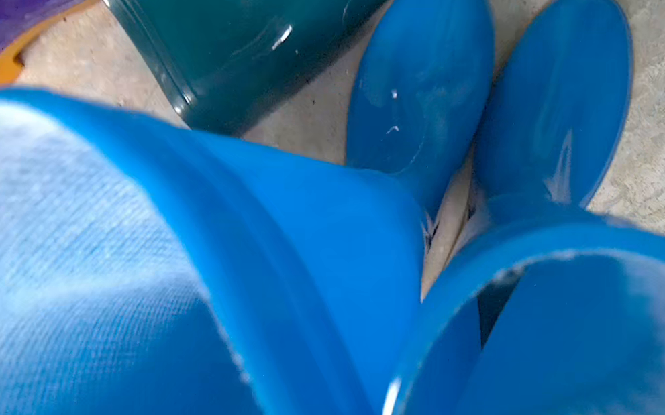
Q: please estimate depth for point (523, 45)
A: Estimated at 26.3 centimetres.
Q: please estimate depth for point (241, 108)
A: Estimated at 32.5 centimetres.
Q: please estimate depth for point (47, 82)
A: Estimated at 39.1 centimetres.
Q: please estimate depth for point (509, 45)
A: Estimated at 29.7 centimetres.
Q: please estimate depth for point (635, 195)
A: Estimated at 28.4 centimetres.
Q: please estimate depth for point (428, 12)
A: Estimated at 26.3 centimetres.
